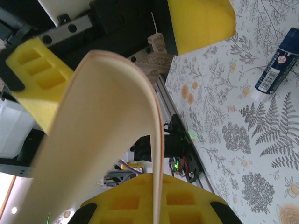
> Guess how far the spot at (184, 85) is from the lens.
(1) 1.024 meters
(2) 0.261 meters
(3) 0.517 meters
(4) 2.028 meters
3
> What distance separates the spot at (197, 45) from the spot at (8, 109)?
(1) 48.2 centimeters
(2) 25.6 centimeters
2
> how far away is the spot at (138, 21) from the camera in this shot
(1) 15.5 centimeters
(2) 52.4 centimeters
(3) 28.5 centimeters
1
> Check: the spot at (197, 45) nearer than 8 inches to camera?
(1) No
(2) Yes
2
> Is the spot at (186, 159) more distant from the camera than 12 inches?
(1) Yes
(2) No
1
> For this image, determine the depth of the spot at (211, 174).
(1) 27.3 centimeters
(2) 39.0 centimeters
2
